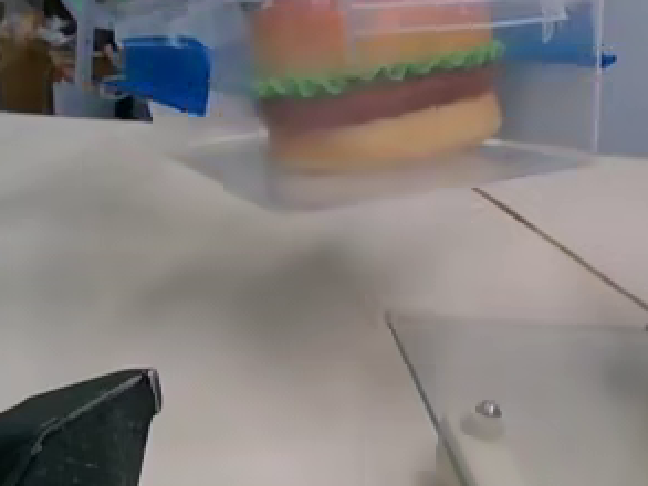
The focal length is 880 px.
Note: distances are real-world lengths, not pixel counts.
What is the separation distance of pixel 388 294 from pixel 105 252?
0.140m

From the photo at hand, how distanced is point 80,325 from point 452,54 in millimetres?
186

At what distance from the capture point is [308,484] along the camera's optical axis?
284 millimetres

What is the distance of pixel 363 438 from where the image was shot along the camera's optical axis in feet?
1.030

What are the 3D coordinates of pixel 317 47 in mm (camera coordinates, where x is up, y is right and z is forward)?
(66, -1, 305)

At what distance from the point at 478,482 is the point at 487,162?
143 millimetres

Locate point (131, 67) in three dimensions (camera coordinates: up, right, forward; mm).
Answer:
(61, -67, 324)

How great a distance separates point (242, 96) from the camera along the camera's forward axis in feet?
1.042

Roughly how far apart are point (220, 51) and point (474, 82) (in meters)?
0.094

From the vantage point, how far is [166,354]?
0.357 m

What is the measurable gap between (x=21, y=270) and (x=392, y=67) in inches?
7.97

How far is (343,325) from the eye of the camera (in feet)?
1.304

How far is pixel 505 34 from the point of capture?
332 mm

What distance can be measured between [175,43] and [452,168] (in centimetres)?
11.2

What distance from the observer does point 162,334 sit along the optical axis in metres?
0.373

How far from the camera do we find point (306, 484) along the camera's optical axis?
284 millimetres

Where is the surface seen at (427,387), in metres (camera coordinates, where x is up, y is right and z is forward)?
(-0.059, 0.043, 0.352)

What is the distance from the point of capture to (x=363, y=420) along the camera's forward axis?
1.069ft
